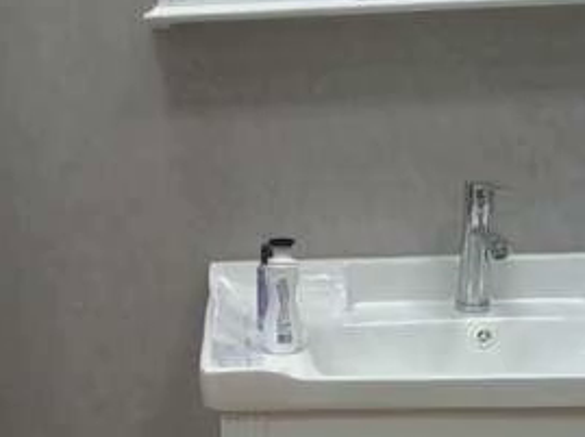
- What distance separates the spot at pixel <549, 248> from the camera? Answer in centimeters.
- About 135.1 centimeters.
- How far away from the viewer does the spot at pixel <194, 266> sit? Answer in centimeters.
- About 131.3 centimeters.
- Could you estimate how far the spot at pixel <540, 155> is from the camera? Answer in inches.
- About 52.3 inches.
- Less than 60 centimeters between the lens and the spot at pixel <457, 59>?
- No.
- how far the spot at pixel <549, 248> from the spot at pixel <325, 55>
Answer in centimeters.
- About 44.2 centimeters.
